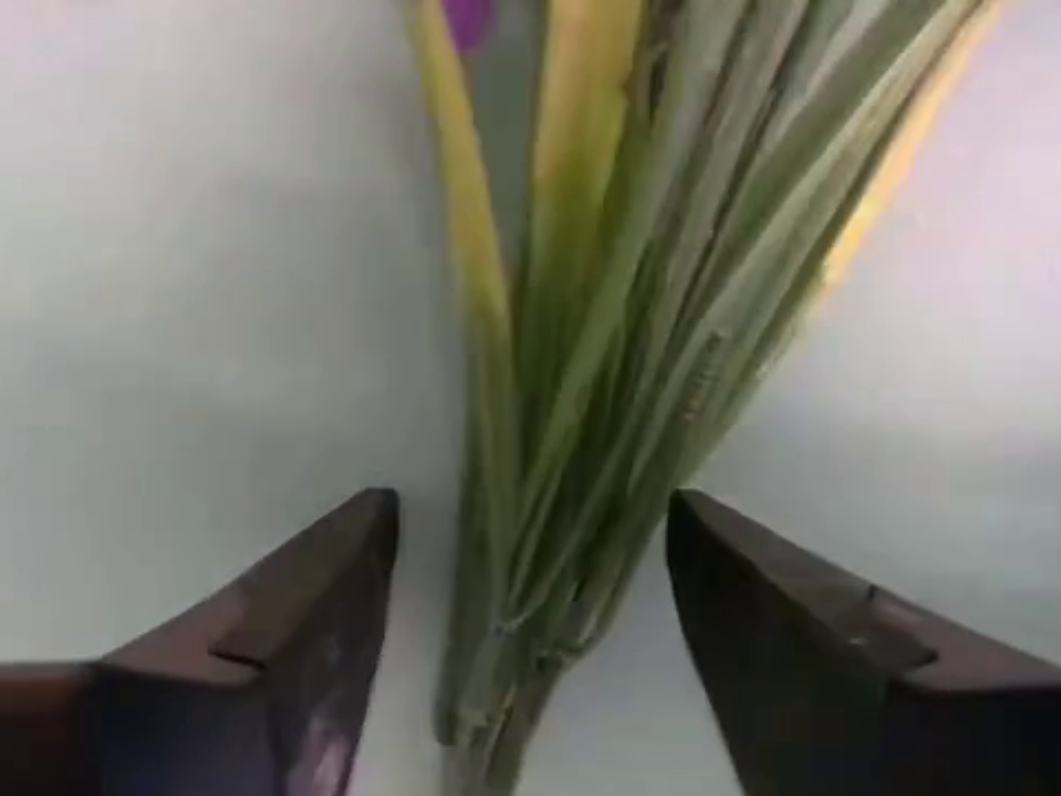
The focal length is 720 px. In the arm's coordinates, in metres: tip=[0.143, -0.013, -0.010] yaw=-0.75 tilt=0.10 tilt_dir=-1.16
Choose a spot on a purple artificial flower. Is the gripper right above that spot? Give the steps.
Purple artificial flower: pixel (467, 34)
Where the gripper would land: (533, 521)
Error right in the picture: about -0.011 m
Error up in the picture: about 0.066 m
Picture right, in the arm's axes = (cos(yaw), sin(yaw)) = (cos(-0.75), sin(-0.75)) = (0.732, -0.682)
Picture up, in the arm's axes = (-sin(yaw), cos(yaw)) = (0.682, 0.732)
Move = error right * picture right + error up * picture up = -0.011 * (0.732, -0.682) + 0.066 * (0.682, 0.732) = (0.037, 0.056) m
New position = tip + move = (0.143, -0.013) + (0.037, 0.056) = (0.180, 0.043) m
Distance to move = sqrt(0.037^2 + 0.056^2) = 0.067 m
Lined up (within 0.02 m)? 0.067 >= 0.02, so no
